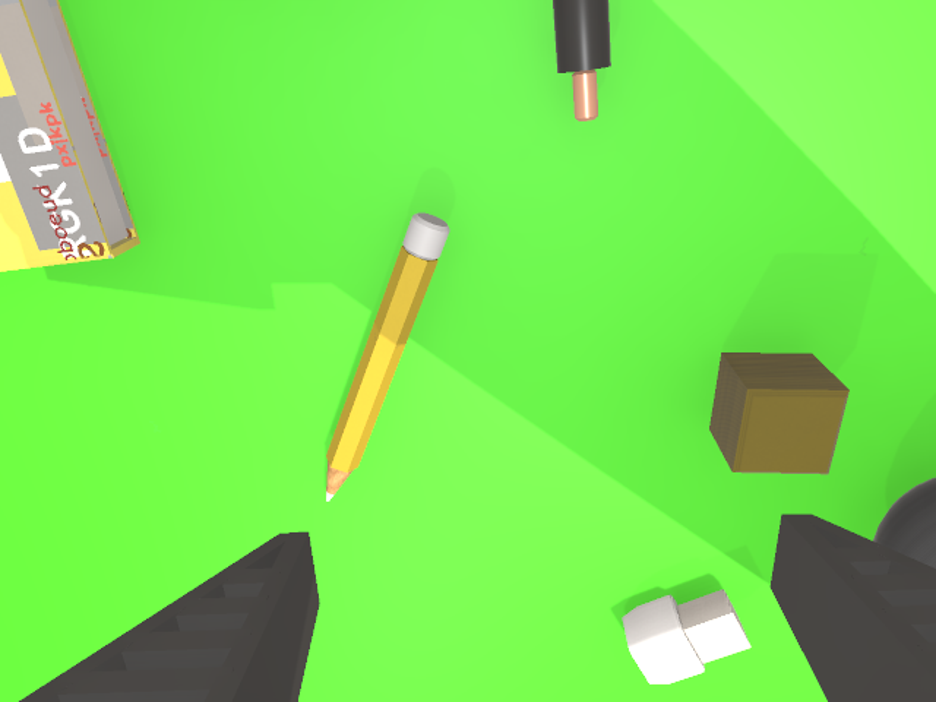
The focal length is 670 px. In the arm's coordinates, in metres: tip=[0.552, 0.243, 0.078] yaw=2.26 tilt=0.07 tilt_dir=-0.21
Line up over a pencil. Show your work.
Pencil: at (385, 345)
Going straight down, the gripper lands at: (527, 349)
Error right in the image: about -0.038 m
Error up in the image: about 0.006 m
Image right, in the arm's axes = (cos(yaw), sin(yaw)) = (cos(2.26), sin(2.26)) = (-0.636, 0.772)
Image up, in the arm's axes = (-sin(yaw), cos(yaw)) = (-0.772, -0.636)
Move = error right * image right + error up * image up = -0.038 * (-0.636, 0.772) + 0.006 * (-0.772, -0.636) = (0.020, -0.033) m
New position = tip + move = (0.552, 0.243) + (0.020, -0.033) = (0.572, 0.210) m
Distance to move = sqrt(0.020^2 + (-0.033)^2) = 0.039 m
Lined up before moving (within 0.02 m)? 0.039 >= 0.02, so no
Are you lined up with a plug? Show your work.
Plug: at (582, 48)
Going straight down, the gripper lands at: (527, 349)
Error right in the image: about 0.013 m
Error up in the image: about 0.077 m
Image right, in the arm's axes = (cos(yaw), sin(yaw)) = (cos(2.26), sin(2.26)) = (-0.636, 0.772)
Image up, in the arm's axes = (-sin(yaw), cos(yaw)) = (-0.772, -0.636)
Move = error right * image right + error up * image up = 0.013 * (-0.636, 0.772) + 0.077 * (-0.772, -0.636) = (-0.068, -0.039) m
New position = tip + move = (0.552, 0.243) + (-0.068, -0.039) = (0.484, 0.204) m
Distance to move = sqrt((-0.068)^2 + (-0.039)^2) = 0.078 m
Lined up (within 0.02 m)? 0.078 >= 0.02, so no
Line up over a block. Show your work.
Block: at (777, 413)
Going straight down, the gripper lands at: (527, 349)
Error right in the image: about 0.061 m
Error up in the image: about -0.008 m
Image right, in the arm's axes = (cos(yaw), sin(yaw)) = (cos(2.26), sin(2.26)) = (-0.636, 0.772)
Image up, in the arm's axes = (-sin(yaw), cos(yaw)) = (-0.772, -0.636)
Move = error right * image right + error up * image up = 0.061 * (-0.636, 0.772) + (-0.008) * (-0.772, -0.636) = (-0.033, 0.052) m
New position = tip + move = (0.552, 0.243) + (-0.033, 0.052) = (0.519, 0.295) m
Distance to move = sqrt((-0.033)^2 + 0.052^2) = 0.062 m
Lined up before moving (within 0.02 m)? 0.062 >= 0.02, so no
